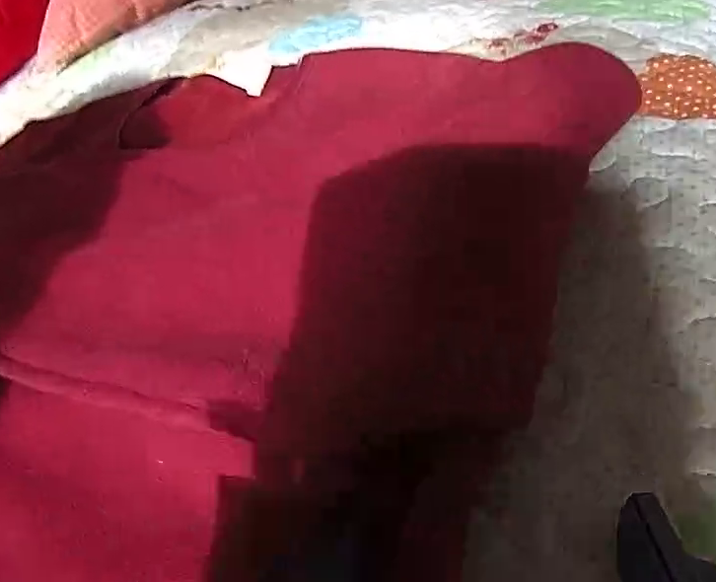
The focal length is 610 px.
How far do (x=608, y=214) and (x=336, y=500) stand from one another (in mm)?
120

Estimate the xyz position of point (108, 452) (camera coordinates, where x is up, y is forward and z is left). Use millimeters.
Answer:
(-43, 160, 73)

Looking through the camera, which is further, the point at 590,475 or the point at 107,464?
the point at 107,464

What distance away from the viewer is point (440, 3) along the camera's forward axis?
34.0 cm

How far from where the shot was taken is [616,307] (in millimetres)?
154

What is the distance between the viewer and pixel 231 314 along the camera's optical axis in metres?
0.17

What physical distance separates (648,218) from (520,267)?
53 millimetres

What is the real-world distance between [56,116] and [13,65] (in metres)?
0.37

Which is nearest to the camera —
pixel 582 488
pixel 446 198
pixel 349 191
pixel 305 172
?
pixel 582 488

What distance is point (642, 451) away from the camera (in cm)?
12.4

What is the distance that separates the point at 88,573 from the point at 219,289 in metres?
0.09

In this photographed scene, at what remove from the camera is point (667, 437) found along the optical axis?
12.4 centimetres

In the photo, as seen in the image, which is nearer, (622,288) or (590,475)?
(590,475)

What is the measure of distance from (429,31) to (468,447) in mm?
249

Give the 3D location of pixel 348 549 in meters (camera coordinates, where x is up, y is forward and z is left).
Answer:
(-0.044, 0.098, 0.003)

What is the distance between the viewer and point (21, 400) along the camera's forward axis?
18.4cm

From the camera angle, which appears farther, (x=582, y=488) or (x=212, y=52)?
(x=212, y=52)

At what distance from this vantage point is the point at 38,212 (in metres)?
0.25

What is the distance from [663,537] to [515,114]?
15.7 cm

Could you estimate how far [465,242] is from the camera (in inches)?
6.31

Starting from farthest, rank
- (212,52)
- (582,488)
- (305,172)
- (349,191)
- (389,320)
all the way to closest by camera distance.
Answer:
(212,52)
(305,172)
(349,191)
(389,320)
(582,488)

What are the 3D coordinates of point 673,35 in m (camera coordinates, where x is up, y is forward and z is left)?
(0.129, 0.247, -0.144)

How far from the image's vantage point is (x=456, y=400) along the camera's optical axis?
0.13 m
